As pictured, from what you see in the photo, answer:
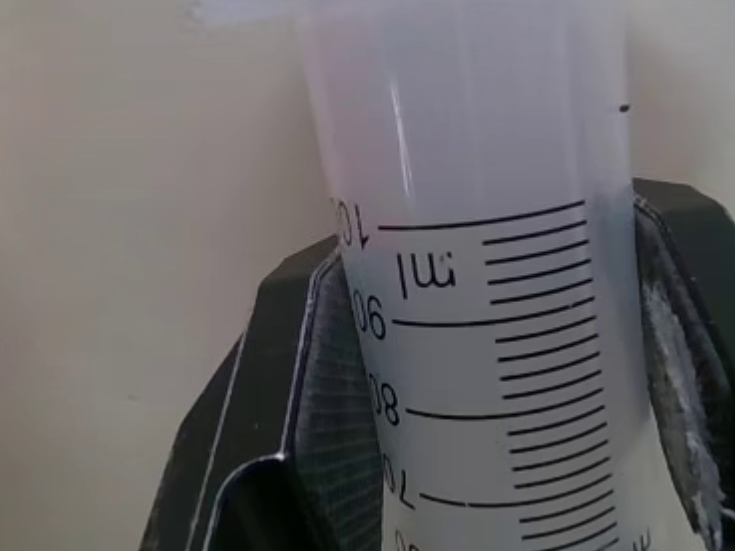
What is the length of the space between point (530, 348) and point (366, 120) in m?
0.03

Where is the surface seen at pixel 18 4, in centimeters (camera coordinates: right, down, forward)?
(-4.7, -3.7, 10.7)

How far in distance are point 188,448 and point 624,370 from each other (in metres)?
0.04

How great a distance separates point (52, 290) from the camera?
0.12 metres

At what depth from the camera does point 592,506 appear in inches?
3.31

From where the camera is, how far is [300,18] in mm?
78

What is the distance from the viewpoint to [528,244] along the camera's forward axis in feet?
0.25

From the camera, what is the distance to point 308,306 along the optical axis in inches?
3.16

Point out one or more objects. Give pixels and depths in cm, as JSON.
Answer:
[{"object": "syringe", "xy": [472, 218], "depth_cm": 7.5}]

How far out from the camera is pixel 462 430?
0.270 feet

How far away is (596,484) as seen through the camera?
0.08m

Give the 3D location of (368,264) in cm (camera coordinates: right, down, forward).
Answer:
(0.0, -0.1, 8.1)

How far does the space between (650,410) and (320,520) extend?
0.04m

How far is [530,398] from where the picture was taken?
8.0 centimetres
